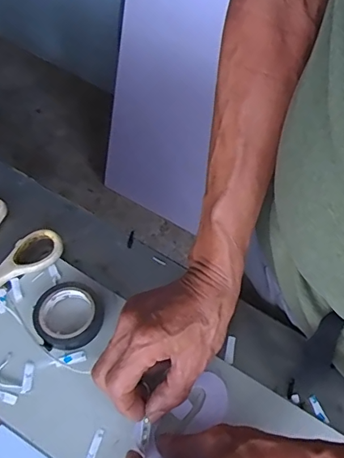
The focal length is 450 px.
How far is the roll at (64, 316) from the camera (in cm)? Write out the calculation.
Endpoints: (32, 315), (104, 315)
True size ≈ 6.5 cm
Apparent size = 104 − 32 = 72 px
Depth = focal length × true size ÷ apparent size = 450 × 6.5 ÷ 72 = 40.6 cm
